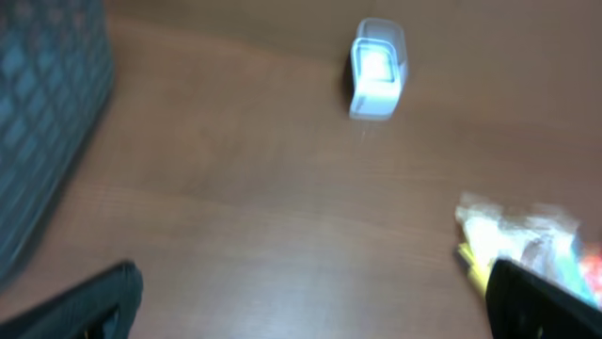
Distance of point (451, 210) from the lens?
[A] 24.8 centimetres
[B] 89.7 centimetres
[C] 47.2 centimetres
C
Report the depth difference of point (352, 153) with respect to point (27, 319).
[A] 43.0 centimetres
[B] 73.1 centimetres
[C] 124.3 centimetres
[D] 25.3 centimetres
A
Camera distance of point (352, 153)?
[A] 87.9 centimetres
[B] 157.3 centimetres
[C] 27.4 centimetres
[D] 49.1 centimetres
D
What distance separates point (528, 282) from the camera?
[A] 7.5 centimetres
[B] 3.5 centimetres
A
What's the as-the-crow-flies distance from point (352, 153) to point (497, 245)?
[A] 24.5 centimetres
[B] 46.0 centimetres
A
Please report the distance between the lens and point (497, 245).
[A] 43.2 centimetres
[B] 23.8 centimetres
A
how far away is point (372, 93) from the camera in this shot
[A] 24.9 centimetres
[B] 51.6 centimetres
B
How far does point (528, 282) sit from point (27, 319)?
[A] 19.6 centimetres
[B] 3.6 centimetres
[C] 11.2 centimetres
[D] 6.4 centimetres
C
